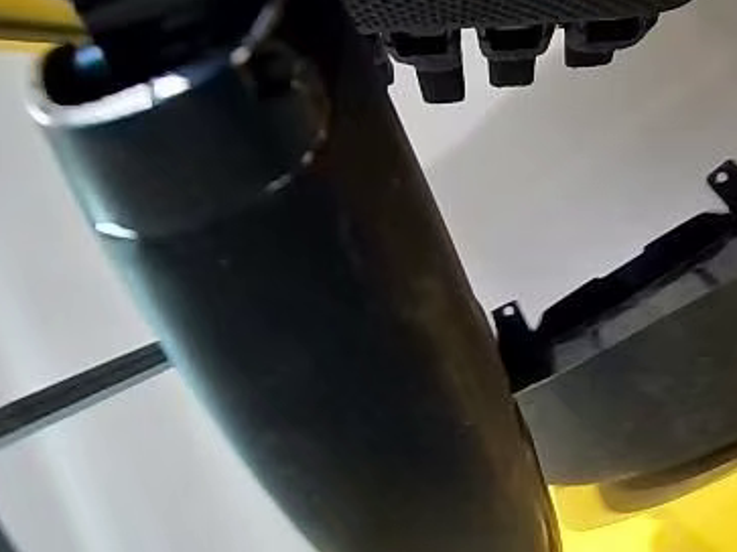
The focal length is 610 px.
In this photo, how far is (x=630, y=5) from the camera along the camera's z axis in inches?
2.72

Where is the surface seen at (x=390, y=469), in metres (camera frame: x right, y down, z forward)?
(0.003, 0.021, 0.070)

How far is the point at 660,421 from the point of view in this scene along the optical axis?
17.5 centimetres

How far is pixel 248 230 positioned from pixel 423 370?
24mm

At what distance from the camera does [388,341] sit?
6.2 cm

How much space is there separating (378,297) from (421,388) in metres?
0.012

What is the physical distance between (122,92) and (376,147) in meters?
0.021

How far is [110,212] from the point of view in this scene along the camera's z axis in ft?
0.184

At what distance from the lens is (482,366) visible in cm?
7.1

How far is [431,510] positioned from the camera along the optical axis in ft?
0.243

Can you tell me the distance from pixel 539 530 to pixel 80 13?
0.081 meters

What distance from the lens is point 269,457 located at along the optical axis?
69 millimetres

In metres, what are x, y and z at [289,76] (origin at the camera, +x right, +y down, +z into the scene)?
(-0.006, -0.016, 0.051)

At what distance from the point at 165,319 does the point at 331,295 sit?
1.6cm

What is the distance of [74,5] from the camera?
53 millimetres

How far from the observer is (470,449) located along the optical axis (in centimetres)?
7.2

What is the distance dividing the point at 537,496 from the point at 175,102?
0.070 metres

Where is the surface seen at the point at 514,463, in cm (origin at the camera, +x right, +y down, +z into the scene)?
(1.9, 2.4, 7.9)
